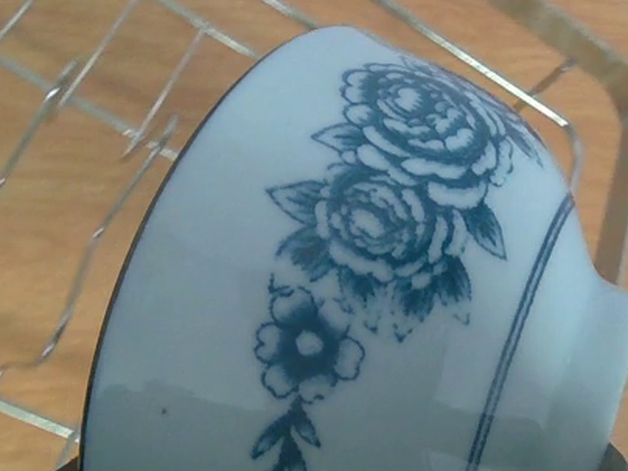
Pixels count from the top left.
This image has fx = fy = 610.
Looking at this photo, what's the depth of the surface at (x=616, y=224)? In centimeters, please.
about 20.9 cm
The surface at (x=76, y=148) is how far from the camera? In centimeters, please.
about 25.8 cm
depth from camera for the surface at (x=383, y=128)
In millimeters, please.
about 79 mm
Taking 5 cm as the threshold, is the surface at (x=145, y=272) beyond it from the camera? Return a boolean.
true
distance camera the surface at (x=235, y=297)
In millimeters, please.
about 68 mm
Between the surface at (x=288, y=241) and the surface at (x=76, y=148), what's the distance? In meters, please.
about 0.215 m
